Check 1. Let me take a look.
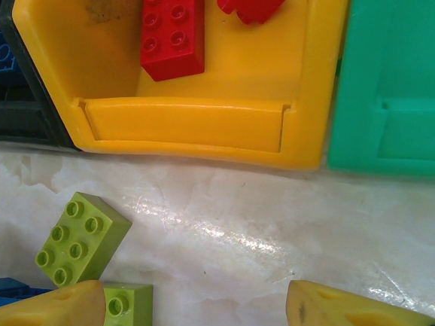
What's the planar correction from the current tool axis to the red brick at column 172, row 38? 12 mm left and 74 mm up, then it's aligned.
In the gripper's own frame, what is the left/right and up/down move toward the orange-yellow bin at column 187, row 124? Needs 4 mm left and 40 mm up to point at the orange-yellow bin at column 187, row 124.
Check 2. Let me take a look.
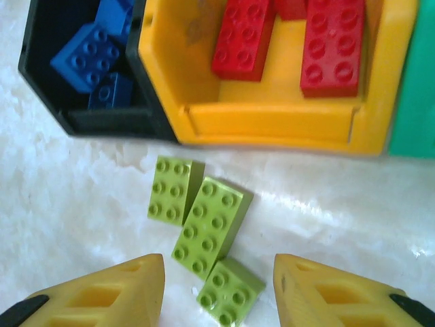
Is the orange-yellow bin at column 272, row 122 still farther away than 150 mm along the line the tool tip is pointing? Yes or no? no
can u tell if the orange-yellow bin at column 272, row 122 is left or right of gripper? From what I can see, right.
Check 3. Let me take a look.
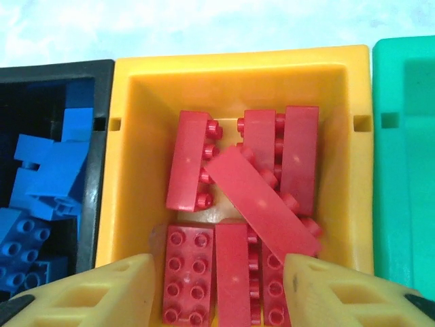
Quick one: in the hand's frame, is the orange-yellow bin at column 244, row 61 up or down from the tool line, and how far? Moving 62 mm up aligns it.
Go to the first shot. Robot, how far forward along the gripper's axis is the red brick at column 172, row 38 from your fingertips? I'd say 105 mm.
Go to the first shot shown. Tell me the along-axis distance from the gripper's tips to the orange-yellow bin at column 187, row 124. Looks like 56 mm.
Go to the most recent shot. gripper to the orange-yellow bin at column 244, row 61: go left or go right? I'd say right.
